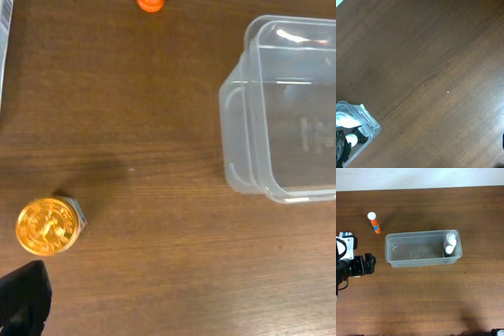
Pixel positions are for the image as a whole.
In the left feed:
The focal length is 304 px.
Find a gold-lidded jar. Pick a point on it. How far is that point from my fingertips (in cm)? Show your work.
Where the fingertips would meet: at (195, 275), depth ≈ 9.5 cm
Gold-lidded jar: at (48, 227), depth ≈ 20.3 cm
Ahead = object depth - fingertip depth = 20.3 - 9.5 = 10.8 cm
Right of the fingertips ≈ -10.0 cm
Down from the fingertips ≈ 0.6 cm
Straight-line distance = sqrt(ahead^2 + right^2 + down^2) = sqrt(10.8^2 + (-10.0)^2 + 0.6^2) = 14.7 cm
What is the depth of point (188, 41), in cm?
29.9
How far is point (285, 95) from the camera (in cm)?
31.9
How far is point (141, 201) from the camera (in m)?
0.271
